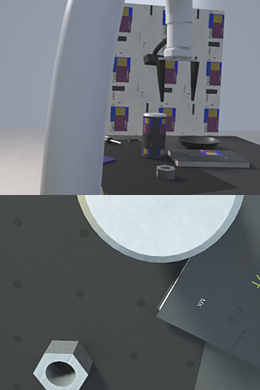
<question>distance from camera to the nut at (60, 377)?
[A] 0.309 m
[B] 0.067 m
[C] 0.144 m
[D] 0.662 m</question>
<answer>A</answer>
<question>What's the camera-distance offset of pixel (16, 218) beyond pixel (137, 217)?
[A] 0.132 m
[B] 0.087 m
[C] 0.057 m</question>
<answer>A</answer>
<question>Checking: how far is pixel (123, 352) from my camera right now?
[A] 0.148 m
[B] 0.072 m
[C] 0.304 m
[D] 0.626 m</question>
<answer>C</answer>
